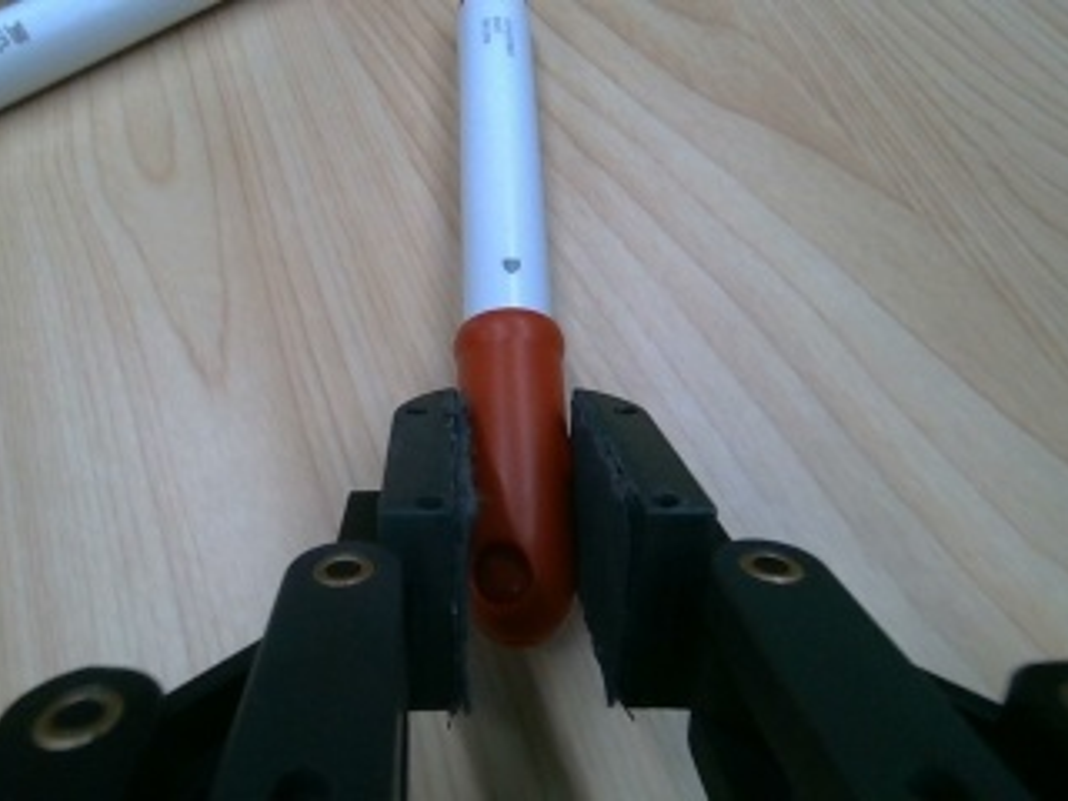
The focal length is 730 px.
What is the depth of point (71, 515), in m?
0.111
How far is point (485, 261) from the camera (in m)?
0.106
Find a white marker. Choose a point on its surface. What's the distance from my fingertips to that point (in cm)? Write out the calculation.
Where the fingertips would meet: pixel (513, 443), depth ≈ 11.2 cm
White marker: pixel (508, 345), depth ≈ 9.5 cm
Ahead = object depth − fingertip depth = 9.5 − 11.2 = -1.7 cm
Right of the fingertips ≈ -0.2 cm
Down from the fingertips ≈ -1.4 cm
Total distance = √(ahead² + right² + down²) = √((-1.7)² + (-0.2)² + (-1.4)²) = 2.2 cm
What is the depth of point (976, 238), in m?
0.137
